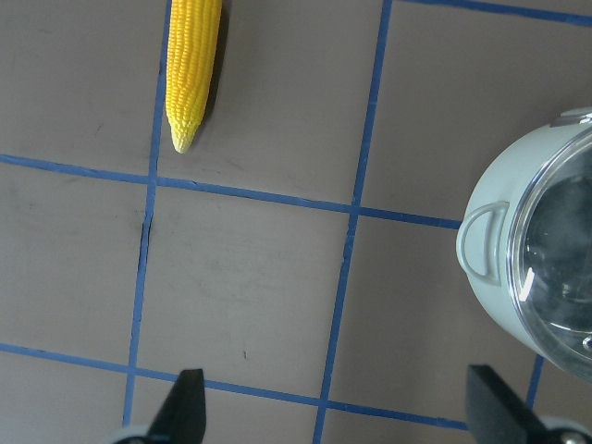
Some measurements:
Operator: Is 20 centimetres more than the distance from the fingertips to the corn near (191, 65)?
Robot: no
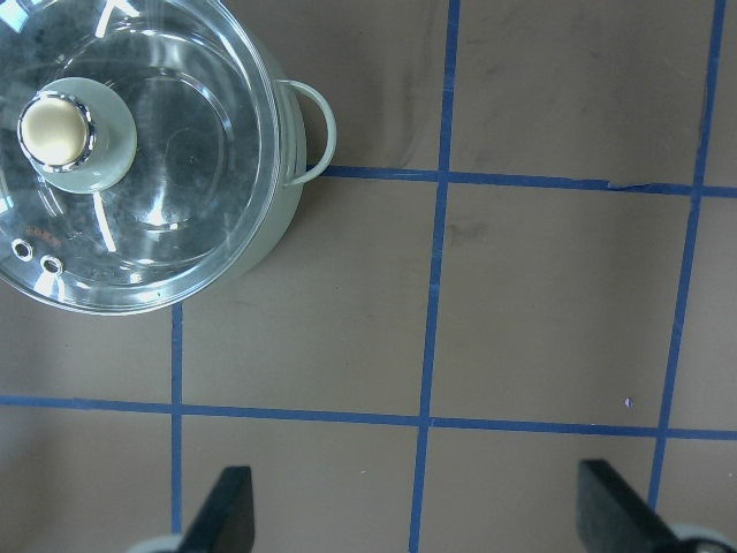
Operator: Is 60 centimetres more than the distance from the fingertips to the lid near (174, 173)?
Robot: yes
